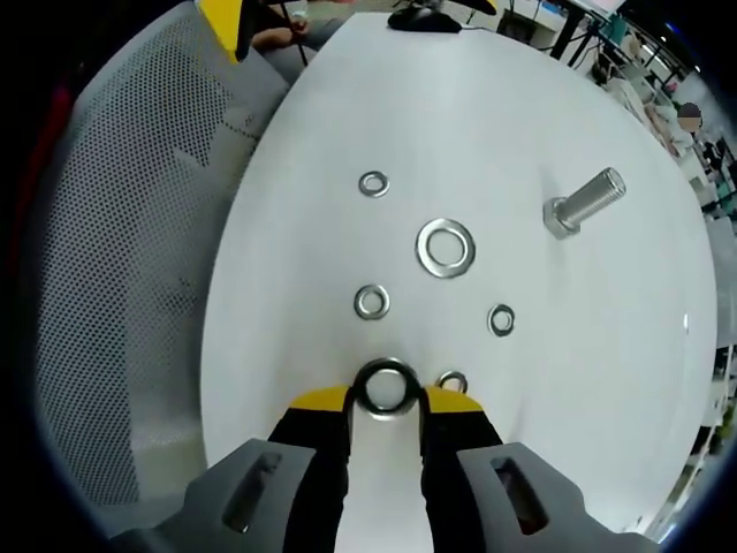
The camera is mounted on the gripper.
[request] For this image, determine the depth of point (210, 237).
[reply] Estimated at 15.0 cm.
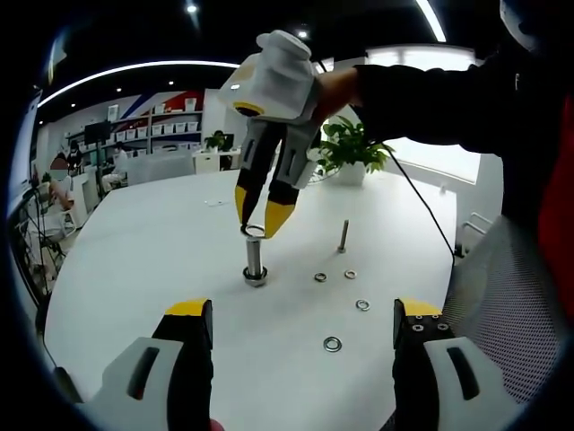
[request] For this image, determine the depth of point (228, 350).
[reply] Estimated at 14.8 cm.
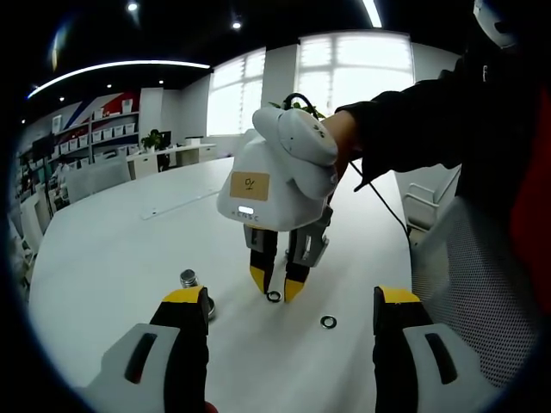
[request] For this image, determine the depth of point (219, 67).
[reply] Estimated at 309.5 cm.
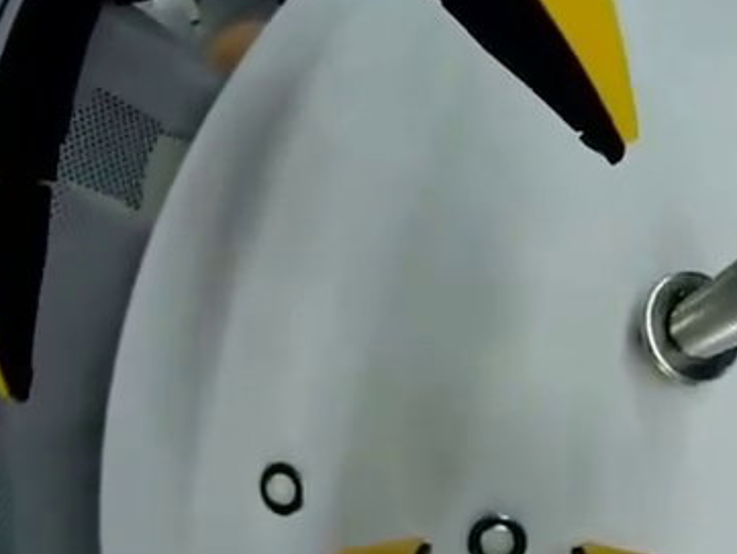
[request] For this image, determine the depth of point (284, 13).
[reply] Estimated at 25.2 cm.
